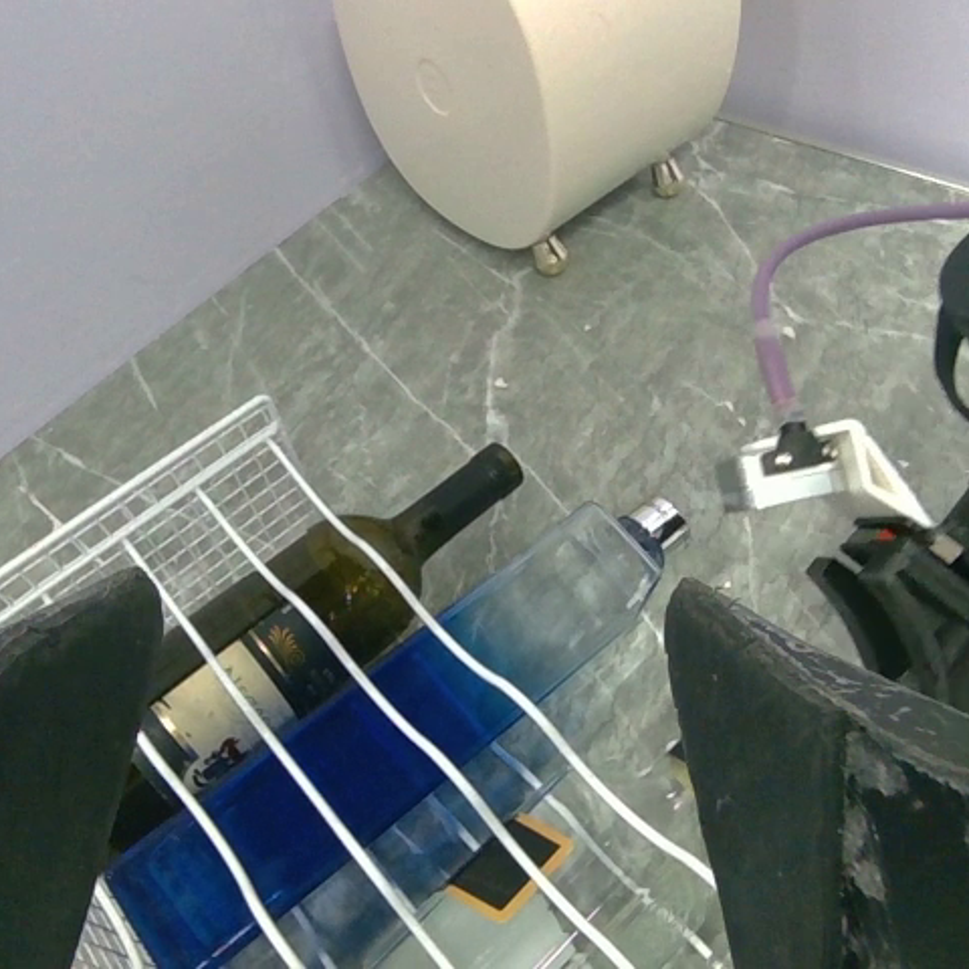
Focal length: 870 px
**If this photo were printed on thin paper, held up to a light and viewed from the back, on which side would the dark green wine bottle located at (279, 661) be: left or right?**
Right

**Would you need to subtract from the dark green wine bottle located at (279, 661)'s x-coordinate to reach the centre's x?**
No

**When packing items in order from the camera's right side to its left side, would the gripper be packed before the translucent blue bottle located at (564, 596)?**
No

